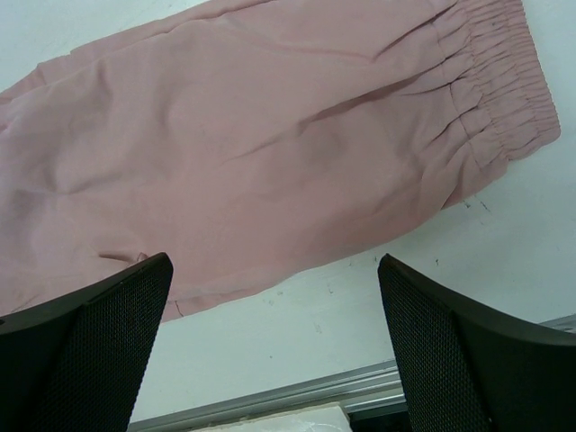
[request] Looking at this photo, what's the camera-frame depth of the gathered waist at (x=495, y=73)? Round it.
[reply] 0.21m.
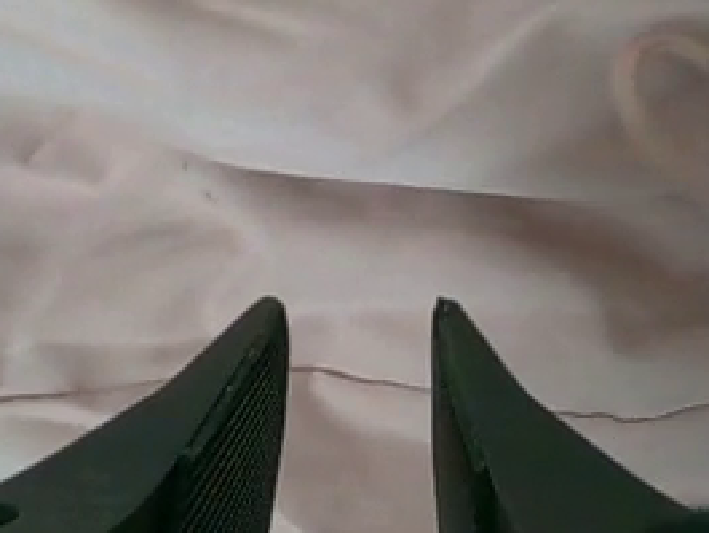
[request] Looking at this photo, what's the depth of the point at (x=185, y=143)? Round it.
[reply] 0.23m.
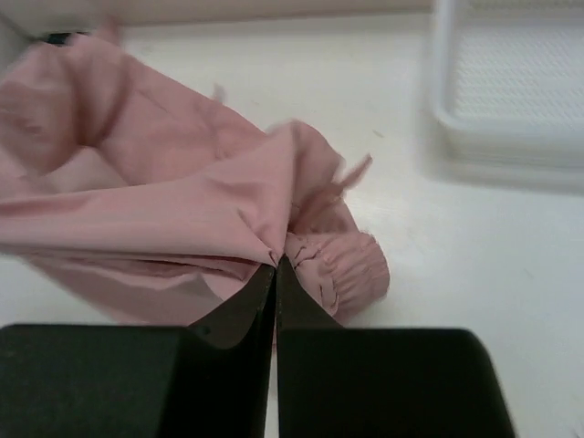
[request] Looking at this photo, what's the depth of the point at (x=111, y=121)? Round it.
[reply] 0.57m.
